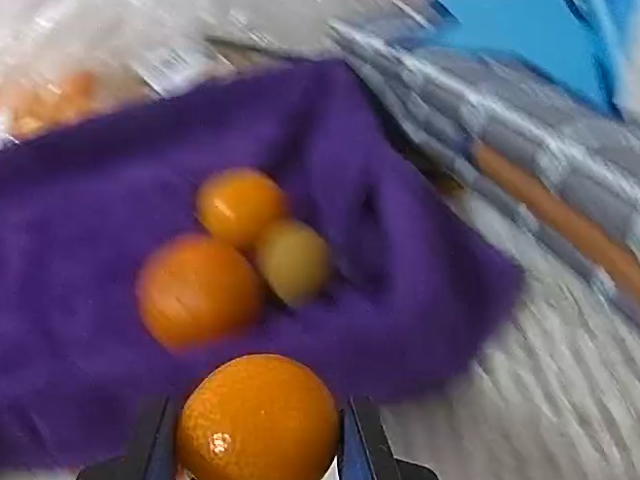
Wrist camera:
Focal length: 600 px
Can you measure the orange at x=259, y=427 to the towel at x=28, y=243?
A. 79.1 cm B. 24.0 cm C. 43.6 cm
B
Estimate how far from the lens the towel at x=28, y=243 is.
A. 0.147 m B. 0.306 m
B
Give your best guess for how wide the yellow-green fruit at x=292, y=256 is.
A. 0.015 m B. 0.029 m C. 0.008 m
B
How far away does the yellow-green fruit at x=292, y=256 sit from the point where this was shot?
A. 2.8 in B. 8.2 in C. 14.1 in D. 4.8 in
B
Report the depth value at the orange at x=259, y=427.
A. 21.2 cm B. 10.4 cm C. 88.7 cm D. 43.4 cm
B
